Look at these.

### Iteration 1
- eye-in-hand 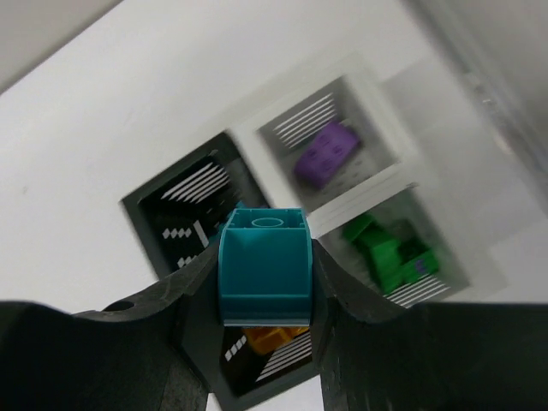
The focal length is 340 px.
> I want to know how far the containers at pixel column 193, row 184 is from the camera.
29.5 cm

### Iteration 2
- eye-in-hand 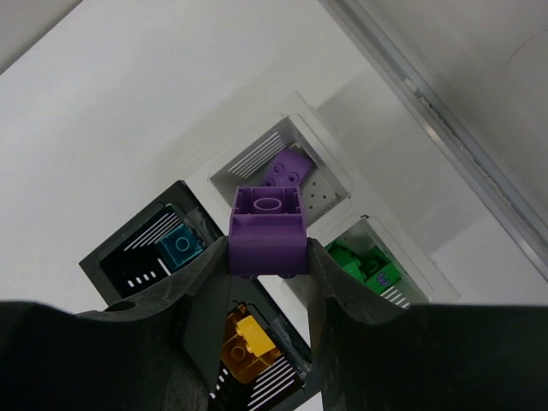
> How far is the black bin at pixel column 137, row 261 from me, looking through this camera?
30.8 cm
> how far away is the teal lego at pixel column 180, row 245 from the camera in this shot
32.7 cm
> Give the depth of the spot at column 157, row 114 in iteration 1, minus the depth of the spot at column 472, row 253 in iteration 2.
6.6 cm
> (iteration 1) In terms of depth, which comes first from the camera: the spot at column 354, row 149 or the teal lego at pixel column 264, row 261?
the teal lego at pixel column 264, row 261
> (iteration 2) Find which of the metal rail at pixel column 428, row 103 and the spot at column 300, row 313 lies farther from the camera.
the metal rail at pixel column 428, row 103
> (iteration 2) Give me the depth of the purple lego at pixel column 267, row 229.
14.4 cm
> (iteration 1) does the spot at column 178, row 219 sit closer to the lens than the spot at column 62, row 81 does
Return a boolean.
true
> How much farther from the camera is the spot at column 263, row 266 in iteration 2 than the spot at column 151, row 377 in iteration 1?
8.0 cm
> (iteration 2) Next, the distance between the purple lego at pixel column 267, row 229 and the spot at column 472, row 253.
29.4 cm
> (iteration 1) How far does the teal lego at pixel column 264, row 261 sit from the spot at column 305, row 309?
2.1 cm
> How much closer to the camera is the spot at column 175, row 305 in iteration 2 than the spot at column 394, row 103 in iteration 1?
27.8 cm
